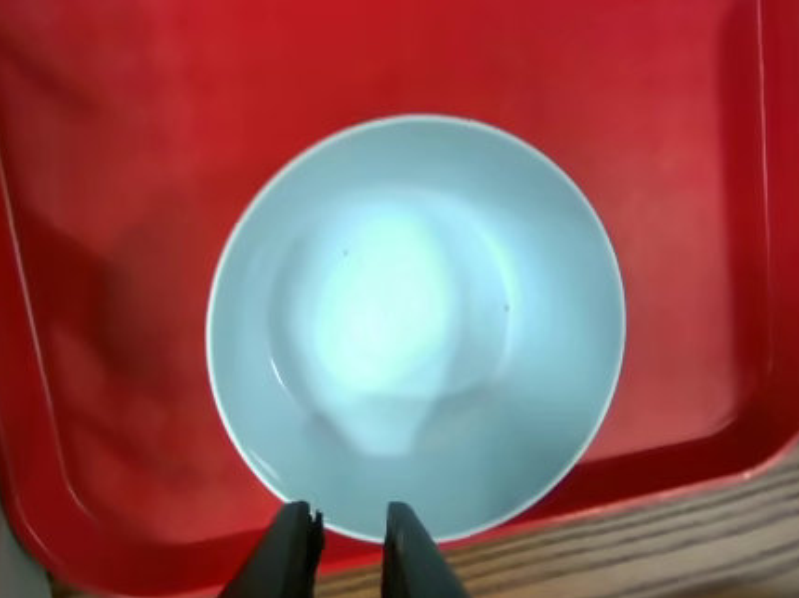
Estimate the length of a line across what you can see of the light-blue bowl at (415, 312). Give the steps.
True size ≈ 11.9 cm
Opposite edges: (206, 333), (624, 322)
Apparent size = √((624 − 206)² + (333 − 322)²) = 418 px
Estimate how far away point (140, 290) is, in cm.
19.9
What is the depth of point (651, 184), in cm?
22.5
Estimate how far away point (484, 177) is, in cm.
18.3
